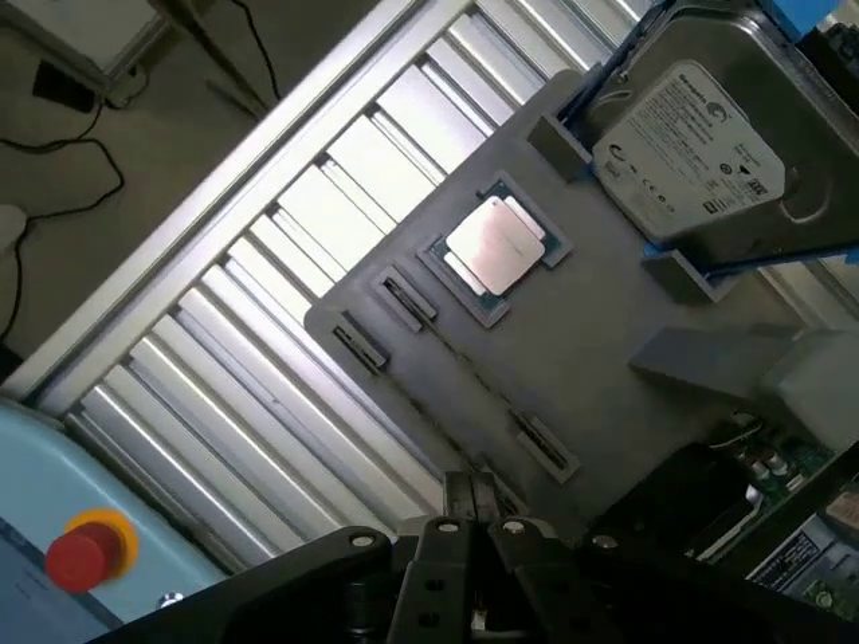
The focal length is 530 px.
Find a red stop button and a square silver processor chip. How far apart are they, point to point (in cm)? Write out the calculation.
Red stop button: at (85, 557), depth ≈ 23.8 cm
Square silver processor chip: at (497, 244), depth ≈ 27.8 cm
Difference in the image plane ≈ 24.3 cm
Depth difference = 27.8 − 23.8 = 4.0 cm
Total distance = √(difference in the image plane² + depth difference²) = √(24.3² + 4.0²) = 24.6 cm
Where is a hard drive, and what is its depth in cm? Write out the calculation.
Pixel: (722, 141)
Opposite edges: (634, 42), (820, 253)
Apparent size = √((820 − 634)² + (253 − 42)²) = 281 px
True size ≈ 10.3 cm
Distance = focal length × true size ÷ apparent size = 530 × 10.3 ÷ 281 = 19.4 cm
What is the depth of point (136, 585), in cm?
25.8
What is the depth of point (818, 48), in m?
0.144
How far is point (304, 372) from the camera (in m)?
0.298
